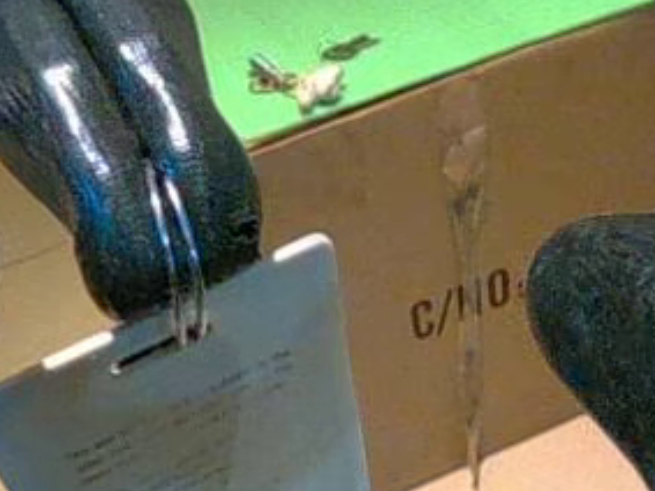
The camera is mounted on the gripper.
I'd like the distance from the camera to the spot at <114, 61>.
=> 124mm.
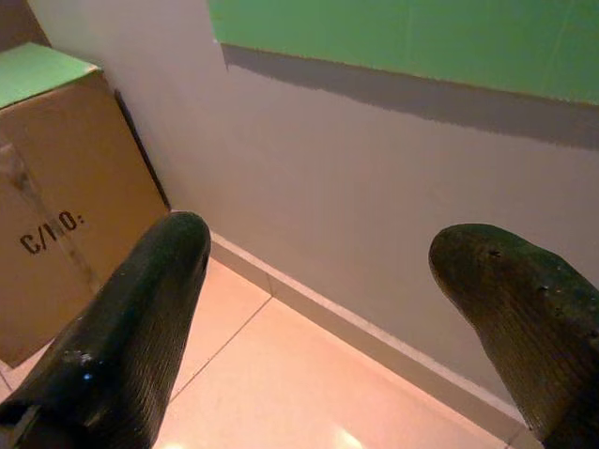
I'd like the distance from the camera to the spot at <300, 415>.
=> 693mm.
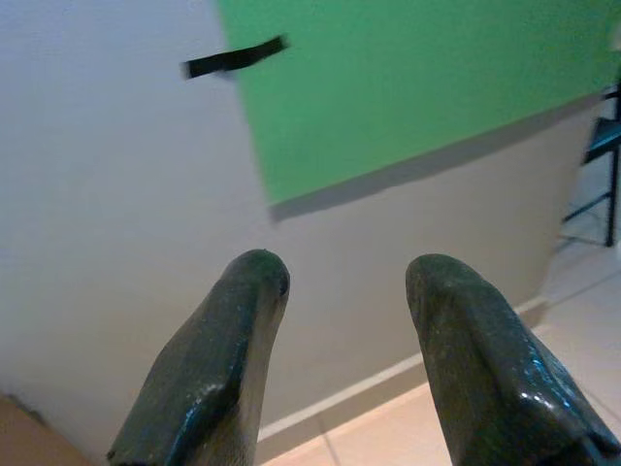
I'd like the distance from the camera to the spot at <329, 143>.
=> 450mm.
